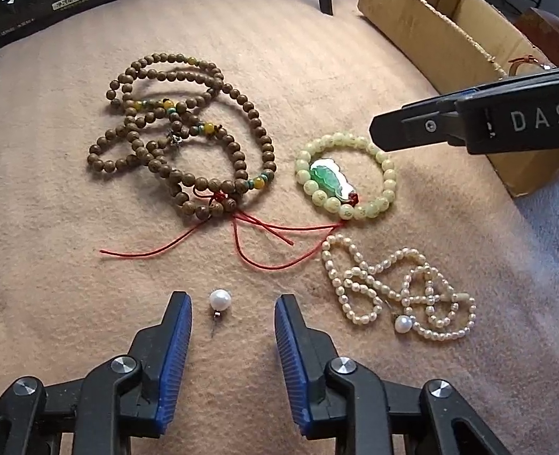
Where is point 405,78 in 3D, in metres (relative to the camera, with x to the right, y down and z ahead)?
(0.110, -0.122, 0.243)

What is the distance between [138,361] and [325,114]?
18.0 cm

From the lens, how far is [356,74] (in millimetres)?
231

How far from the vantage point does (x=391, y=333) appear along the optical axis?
5.61 inches

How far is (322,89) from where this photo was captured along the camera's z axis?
0.215 metres

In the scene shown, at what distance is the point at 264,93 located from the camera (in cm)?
20.3

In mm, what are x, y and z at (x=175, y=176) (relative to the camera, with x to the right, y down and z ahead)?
(-49, -24, 149)

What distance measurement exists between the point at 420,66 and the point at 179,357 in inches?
11.24

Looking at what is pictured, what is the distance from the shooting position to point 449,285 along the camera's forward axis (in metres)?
0.156

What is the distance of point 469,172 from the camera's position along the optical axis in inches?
7.95

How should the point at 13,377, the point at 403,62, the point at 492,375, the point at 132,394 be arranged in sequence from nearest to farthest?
the point at 132,394 < the point at 13,377 < the point at 492,375 < the point at 403,62

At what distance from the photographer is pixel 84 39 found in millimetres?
216

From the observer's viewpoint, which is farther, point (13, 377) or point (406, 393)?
point (13, 377)

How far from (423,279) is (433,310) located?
18mm

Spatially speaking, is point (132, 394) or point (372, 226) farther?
point (372, 226)

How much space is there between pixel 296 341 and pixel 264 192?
0.091m

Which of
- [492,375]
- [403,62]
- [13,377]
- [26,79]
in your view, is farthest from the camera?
[403,62]

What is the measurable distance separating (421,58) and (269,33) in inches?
5.29

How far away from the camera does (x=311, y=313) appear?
0.464 ft

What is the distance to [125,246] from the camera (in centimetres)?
14.0

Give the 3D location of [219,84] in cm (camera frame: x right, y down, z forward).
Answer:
(-3.5, -8.9, 18.9)

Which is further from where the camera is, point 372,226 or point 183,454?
point 372,226

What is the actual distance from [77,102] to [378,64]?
0.237m
